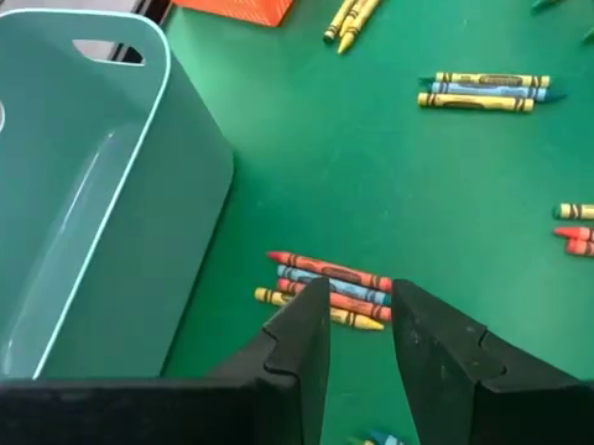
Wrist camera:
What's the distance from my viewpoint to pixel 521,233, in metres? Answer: ~0.247 m
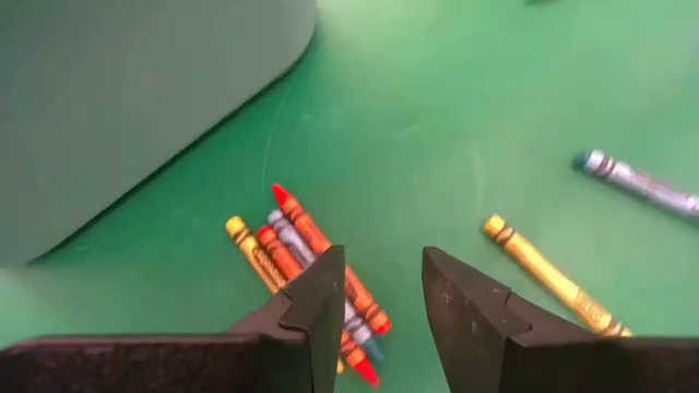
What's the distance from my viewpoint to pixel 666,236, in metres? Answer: ~0.167 m
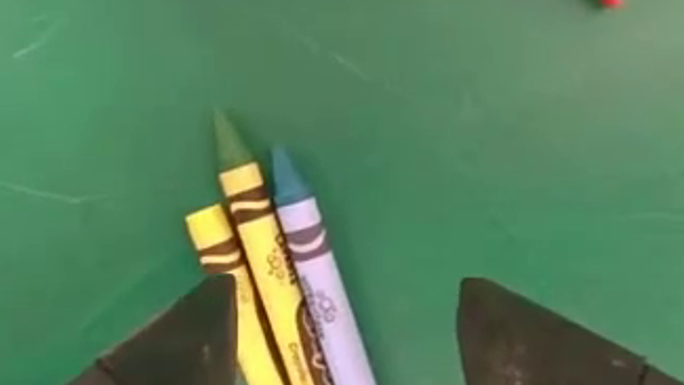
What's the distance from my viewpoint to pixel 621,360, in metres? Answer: ~0.078 m
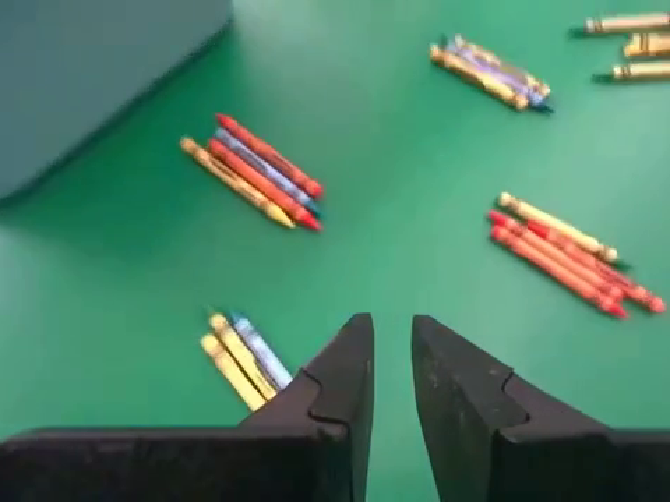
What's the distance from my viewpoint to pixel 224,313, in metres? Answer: ~0.265 m
